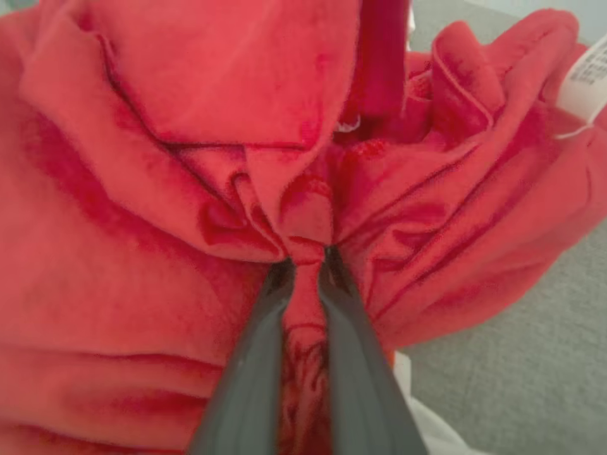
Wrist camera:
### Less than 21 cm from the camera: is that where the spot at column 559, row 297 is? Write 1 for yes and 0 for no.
1

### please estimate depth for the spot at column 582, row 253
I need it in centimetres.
10.8 cm

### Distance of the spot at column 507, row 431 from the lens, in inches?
3.3 in

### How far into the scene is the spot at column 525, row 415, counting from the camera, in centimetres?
8.5 cm

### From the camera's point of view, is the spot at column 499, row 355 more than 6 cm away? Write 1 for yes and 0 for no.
1

